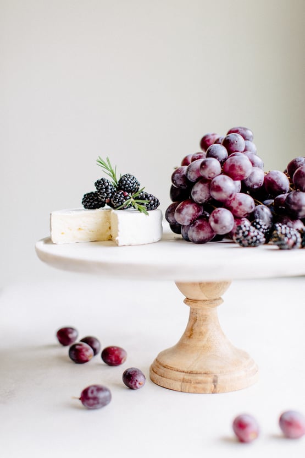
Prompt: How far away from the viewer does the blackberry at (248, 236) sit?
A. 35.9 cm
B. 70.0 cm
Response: B

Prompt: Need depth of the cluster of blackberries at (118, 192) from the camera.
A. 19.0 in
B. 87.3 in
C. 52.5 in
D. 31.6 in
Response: D

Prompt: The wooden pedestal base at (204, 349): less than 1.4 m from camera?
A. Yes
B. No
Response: A

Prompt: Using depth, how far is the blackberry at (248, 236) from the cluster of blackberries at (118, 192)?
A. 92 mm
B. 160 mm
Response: B

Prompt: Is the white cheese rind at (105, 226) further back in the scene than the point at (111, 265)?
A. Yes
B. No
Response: A

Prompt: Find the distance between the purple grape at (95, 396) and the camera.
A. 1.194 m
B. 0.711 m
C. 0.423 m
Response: B

